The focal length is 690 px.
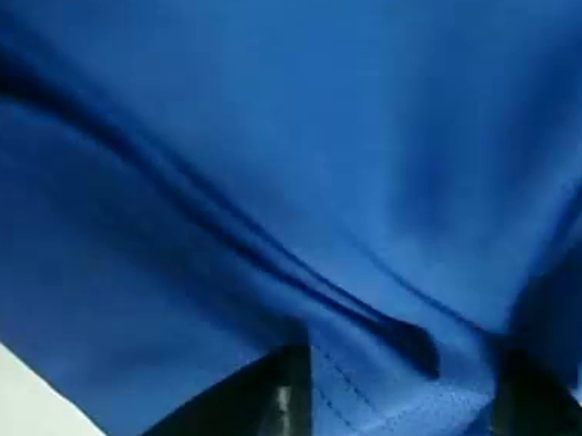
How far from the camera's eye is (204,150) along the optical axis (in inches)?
4.52

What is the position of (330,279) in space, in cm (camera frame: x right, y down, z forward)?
(0.7, 1.1, 12.3)

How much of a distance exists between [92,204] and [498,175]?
0.069 metres

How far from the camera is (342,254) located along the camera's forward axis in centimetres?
12.0

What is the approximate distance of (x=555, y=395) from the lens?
10.7 centimetres

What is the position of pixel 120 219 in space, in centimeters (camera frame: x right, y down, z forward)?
(-3.0, 0.0, 12.5)

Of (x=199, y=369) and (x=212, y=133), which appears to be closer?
(x=212, y=133)

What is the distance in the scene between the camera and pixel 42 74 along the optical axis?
11.4 cm

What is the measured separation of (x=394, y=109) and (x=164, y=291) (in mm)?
55

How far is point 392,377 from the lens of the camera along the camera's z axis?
0.415 ft

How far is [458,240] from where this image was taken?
114 millimetres

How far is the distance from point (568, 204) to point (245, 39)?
55mm

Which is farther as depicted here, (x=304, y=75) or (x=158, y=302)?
(x=158, y=302)

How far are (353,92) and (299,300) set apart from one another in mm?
40

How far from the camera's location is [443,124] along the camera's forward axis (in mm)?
107

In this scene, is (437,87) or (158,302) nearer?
(437,87)

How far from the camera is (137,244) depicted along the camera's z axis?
126 millimetres

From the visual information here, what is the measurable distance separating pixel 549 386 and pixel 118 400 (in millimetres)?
85

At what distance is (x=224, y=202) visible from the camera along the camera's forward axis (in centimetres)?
12.1

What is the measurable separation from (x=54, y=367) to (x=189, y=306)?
0.105ft

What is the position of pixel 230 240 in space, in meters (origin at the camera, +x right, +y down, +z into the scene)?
(-0.011, 0.004, 0.125)
